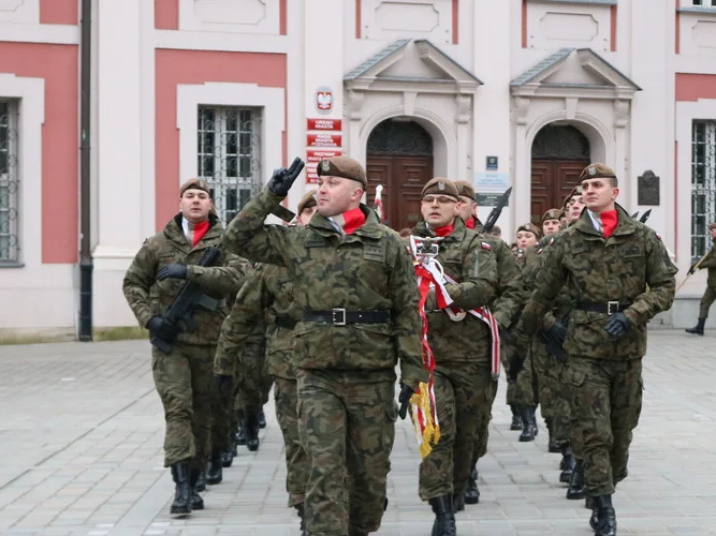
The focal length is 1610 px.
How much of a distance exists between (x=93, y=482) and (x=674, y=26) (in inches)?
710

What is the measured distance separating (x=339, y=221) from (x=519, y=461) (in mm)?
4967

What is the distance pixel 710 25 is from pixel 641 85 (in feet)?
5.67

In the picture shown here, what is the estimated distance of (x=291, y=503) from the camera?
832cm

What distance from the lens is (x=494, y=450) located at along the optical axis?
12042mm

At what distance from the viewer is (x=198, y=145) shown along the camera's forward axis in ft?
78.5

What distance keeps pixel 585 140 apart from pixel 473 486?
17.0 m

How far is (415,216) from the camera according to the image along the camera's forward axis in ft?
82.1

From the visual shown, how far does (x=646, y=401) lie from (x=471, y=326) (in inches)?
276

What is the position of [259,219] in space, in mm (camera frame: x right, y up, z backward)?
(-415, 205, -6751)

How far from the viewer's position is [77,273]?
22968 mm

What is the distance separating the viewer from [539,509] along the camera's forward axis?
9284 millimetres

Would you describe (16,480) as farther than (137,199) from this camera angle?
No

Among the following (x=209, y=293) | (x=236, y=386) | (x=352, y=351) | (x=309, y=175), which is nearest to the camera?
(x=352, y=351)

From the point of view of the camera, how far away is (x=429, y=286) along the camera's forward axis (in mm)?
8513

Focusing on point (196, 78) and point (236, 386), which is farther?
point (196, 78)

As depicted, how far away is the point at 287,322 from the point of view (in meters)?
9.17

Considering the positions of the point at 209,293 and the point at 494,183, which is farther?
the point at 494,183

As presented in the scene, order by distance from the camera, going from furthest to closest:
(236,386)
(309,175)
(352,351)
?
(309,175), (236,386), (352,351)

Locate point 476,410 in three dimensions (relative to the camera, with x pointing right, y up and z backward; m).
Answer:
(0.62, -0.75, -8.46)

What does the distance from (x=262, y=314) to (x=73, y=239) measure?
574 inches

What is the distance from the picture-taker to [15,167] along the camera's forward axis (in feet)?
75.3

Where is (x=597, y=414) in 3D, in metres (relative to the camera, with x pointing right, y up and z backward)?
(1.23, -0.75, -8.28)
